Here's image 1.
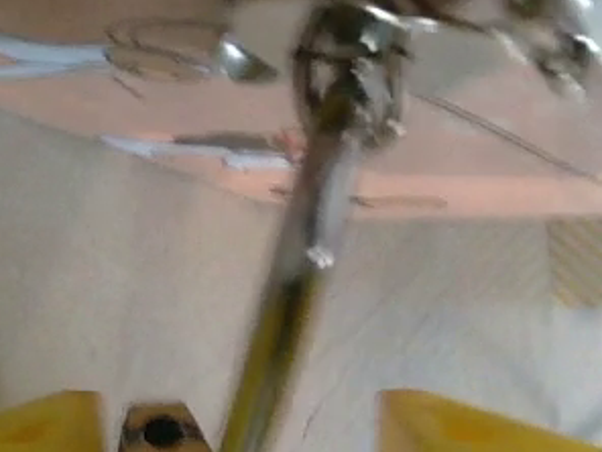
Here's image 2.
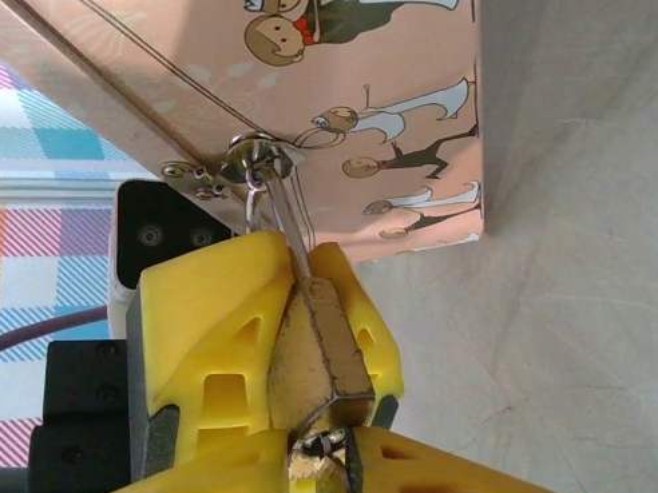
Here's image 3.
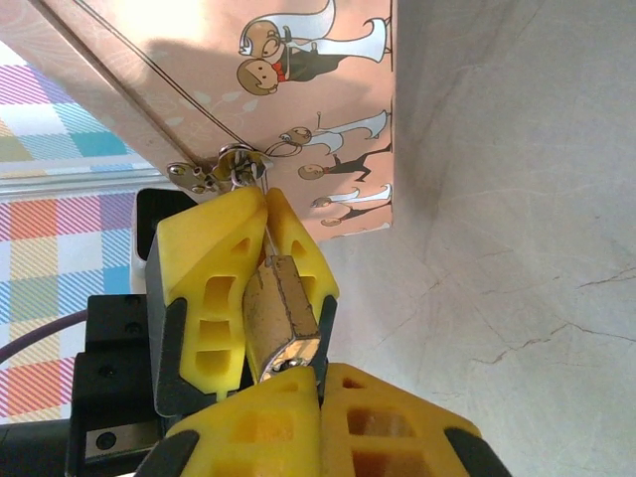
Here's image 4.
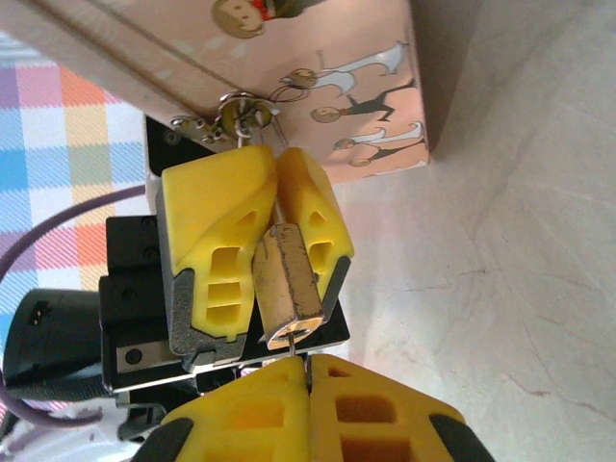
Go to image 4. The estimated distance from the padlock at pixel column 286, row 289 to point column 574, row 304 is 9.9 cm.
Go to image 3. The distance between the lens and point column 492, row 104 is 16.9 cm.
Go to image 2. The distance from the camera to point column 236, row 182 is 14.4 cm.
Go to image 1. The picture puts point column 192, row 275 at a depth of 14.0 cm.
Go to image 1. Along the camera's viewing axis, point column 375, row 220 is 22.1 cm out.
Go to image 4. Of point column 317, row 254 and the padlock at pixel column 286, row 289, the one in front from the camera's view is the padlock at pixel column 286, row 289.
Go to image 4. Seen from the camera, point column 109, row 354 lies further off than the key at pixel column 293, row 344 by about 3.0 cm.
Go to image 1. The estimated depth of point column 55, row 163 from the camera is 10.9 cm.
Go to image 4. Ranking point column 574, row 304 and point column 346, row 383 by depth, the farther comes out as point column 574, row 304.
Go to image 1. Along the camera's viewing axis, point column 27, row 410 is 8.4 cm out.
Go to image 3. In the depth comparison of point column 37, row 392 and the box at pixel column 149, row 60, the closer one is the box at pixel column 149, row 60.
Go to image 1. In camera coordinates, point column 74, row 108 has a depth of 9.7 cm.
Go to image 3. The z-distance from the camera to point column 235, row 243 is 10.8 cm.
